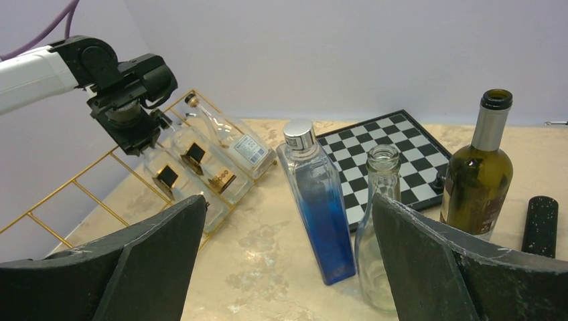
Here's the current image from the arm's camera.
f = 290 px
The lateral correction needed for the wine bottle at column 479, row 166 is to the right.
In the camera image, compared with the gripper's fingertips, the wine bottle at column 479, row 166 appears higher.
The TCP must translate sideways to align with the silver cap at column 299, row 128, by 0.013 meters right.
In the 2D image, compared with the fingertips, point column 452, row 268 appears lower.
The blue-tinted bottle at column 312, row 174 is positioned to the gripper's right.
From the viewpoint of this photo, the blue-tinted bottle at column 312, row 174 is 0.331 meters away.
